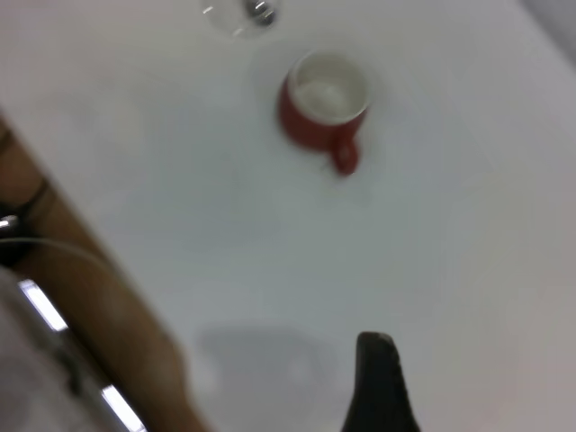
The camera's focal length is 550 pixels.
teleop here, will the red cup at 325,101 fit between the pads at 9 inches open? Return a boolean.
true
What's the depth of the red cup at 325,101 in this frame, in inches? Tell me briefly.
The range from the camera to the red cup at 325,101 is 22 inches.
